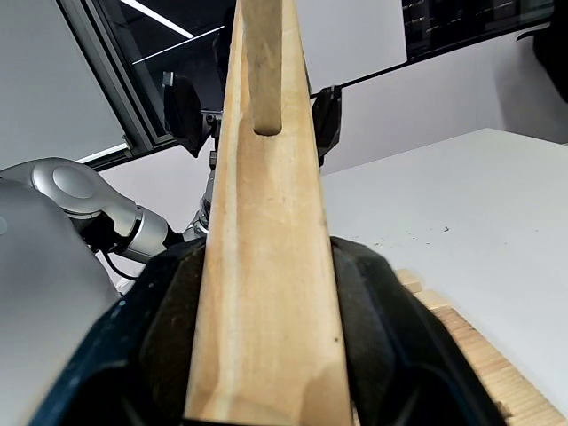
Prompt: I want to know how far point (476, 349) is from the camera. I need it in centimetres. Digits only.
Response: 25.6

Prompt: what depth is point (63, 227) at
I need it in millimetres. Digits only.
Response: 283

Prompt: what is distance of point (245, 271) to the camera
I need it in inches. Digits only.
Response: 3.1

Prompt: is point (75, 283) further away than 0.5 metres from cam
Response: no

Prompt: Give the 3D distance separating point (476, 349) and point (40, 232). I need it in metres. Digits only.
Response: 0.432

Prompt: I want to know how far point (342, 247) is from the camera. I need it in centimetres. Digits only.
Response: 8.2

